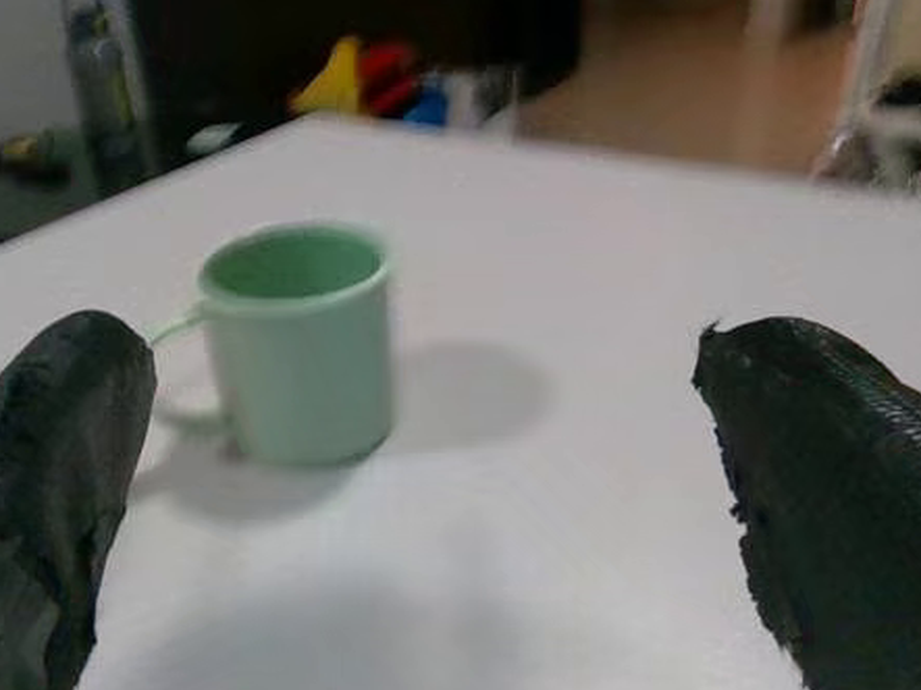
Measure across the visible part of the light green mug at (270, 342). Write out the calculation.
Actual size: about 10.1 cm
Edge pixels: (267, 230), (275, 462)
Size in pixels = sqrt((275 - 267)^2 + (462 - 230)^2) = 232 px
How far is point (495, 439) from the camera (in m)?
0.357
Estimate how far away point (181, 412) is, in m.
0.389
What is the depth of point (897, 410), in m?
0.071
